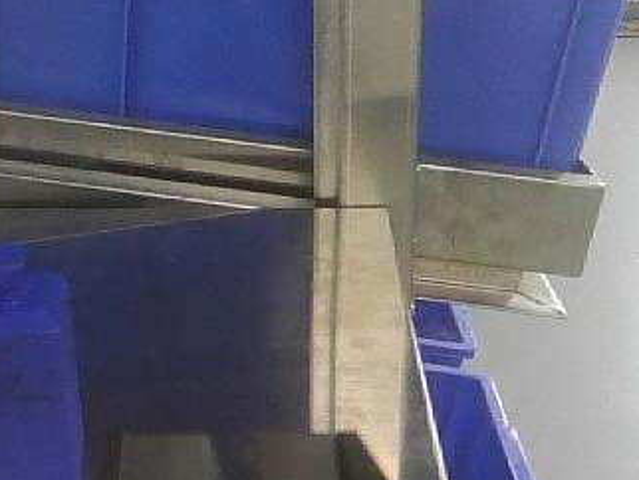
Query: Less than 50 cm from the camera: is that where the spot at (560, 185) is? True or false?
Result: false
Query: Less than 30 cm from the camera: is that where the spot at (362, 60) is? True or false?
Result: false
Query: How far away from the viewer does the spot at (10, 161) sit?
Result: roughly 62.8 cm
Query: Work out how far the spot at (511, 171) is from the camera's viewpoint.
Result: roughly 65.0 cm
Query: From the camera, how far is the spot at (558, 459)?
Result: roughly 167.2 cm
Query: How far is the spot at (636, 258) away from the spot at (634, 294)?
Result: roughly 19.1 cm
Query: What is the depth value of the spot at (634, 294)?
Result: roughly 224.1 cm
